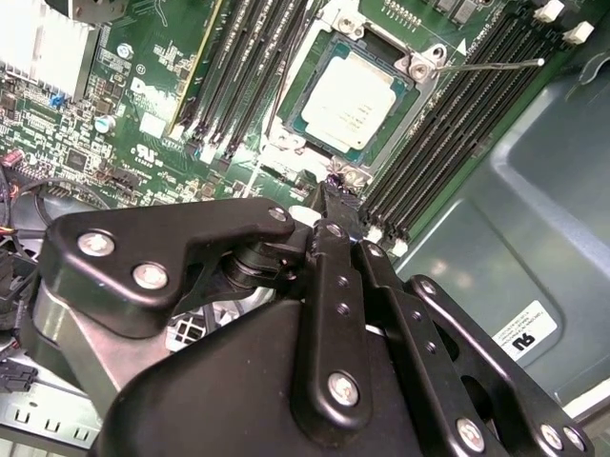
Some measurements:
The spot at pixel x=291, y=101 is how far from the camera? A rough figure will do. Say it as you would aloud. Twenty-one centimetres
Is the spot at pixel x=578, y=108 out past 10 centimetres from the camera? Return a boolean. True
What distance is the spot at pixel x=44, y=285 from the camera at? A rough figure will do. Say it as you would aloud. Seven centimetres
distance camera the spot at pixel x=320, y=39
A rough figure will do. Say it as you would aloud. Twenty centimetres
